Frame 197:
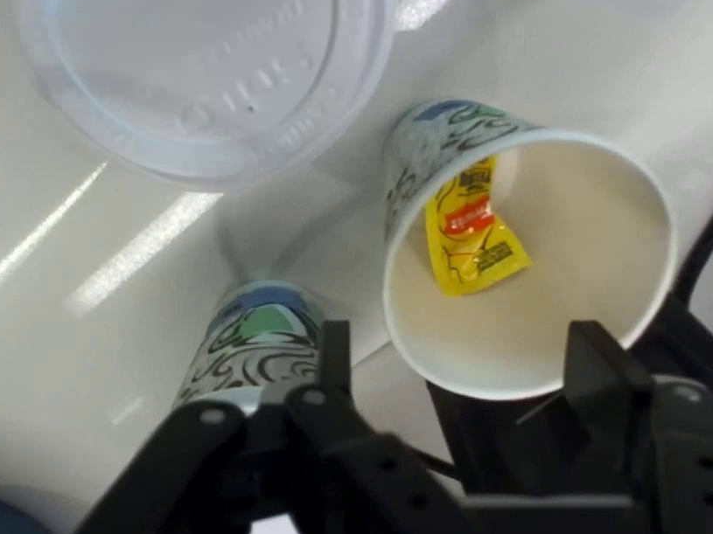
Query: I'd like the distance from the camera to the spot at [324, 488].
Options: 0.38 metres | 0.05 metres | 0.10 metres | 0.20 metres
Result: 0.10 metres
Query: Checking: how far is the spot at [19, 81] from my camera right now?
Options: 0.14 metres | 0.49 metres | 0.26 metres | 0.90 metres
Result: 0.26 metres
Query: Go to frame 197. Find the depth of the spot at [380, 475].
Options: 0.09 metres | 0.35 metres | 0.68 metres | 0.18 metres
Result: 0.09 metres
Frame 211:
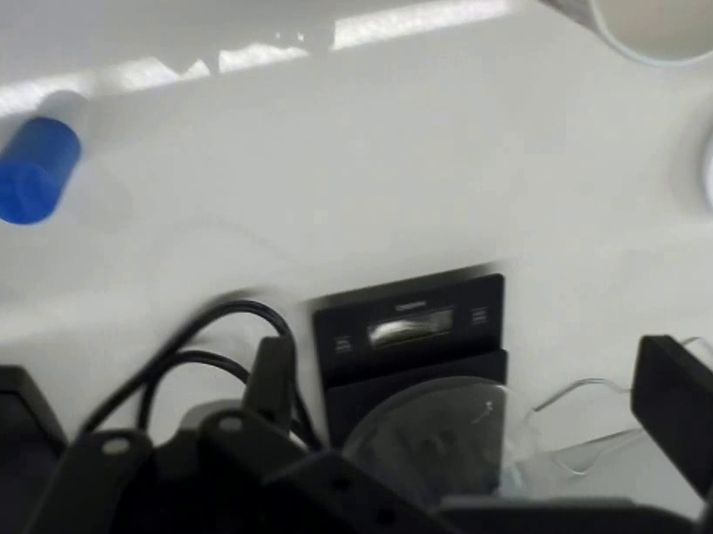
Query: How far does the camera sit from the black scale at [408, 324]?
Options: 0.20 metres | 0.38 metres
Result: 0.38 metres
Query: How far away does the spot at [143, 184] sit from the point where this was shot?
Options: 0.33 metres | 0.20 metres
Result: 0.33 metres
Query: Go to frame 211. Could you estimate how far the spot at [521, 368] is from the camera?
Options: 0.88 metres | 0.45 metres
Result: 0.45 metres
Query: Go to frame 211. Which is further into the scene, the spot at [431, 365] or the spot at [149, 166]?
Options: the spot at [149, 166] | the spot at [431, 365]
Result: the spot at [431, 365]
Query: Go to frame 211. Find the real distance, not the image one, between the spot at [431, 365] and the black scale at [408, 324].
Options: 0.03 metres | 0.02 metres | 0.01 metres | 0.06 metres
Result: 0.03 metres
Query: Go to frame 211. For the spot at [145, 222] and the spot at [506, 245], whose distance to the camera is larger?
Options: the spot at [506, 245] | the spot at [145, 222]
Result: the spot at [506, 245]
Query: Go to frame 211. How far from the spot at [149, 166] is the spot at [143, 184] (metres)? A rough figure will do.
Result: 0.01 metres
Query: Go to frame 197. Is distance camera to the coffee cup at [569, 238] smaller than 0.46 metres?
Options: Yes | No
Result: Yes
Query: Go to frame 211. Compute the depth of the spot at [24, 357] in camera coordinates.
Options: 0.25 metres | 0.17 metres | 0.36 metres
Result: 0.36 metres
